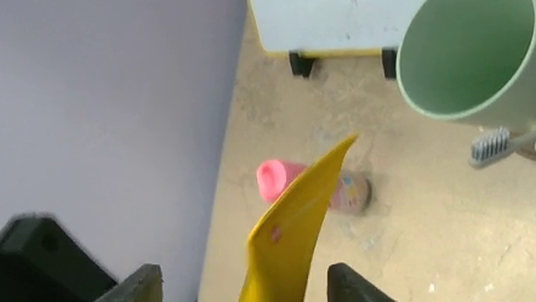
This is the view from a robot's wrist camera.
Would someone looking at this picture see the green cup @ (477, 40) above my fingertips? Yes
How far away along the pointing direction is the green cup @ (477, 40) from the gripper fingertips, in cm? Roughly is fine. 22 cm
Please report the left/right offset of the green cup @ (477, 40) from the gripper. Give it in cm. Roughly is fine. Right by 16 cm
